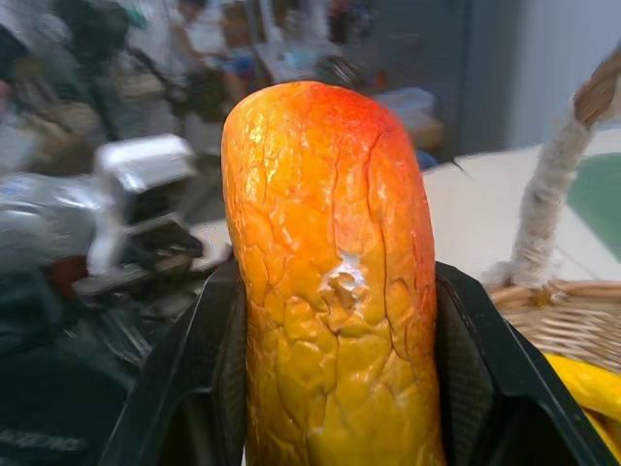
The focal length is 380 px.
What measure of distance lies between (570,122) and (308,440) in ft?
0.639

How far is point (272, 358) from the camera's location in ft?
0.220

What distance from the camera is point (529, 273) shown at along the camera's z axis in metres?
0.242

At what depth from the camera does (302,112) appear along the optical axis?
0.078m

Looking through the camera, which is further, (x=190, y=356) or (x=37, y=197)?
(x=37, y=197)

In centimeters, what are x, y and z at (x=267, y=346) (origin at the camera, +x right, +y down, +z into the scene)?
(-0.7, 2.0, 6.8)

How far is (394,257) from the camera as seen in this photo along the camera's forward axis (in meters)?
0.068

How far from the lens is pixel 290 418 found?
0.209 feet

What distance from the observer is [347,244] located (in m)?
0.067

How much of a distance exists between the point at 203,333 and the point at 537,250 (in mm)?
232

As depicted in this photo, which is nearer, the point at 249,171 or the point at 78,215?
the point at 249,171

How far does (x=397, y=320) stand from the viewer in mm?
66

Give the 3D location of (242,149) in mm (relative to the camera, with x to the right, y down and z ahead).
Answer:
(-13, -17, 79)

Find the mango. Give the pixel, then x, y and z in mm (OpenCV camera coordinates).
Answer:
[330, 273], at (4, 7, 66)

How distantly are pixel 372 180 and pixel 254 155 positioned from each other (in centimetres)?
2.4

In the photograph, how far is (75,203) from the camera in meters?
0.256

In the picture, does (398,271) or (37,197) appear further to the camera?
(37,197)
